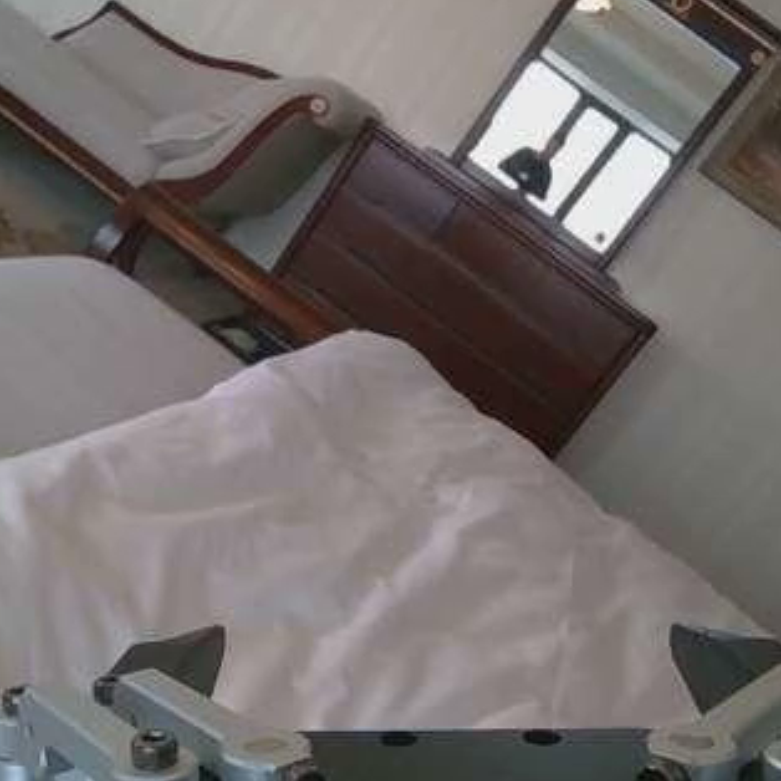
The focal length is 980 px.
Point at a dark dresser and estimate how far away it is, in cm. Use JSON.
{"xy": [406, 247], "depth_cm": 325.6}
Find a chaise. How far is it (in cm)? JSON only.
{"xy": [140, 110], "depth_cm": 351.4}
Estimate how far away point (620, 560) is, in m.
1.51
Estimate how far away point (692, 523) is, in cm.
375.0
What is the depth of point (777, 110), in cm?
341.5
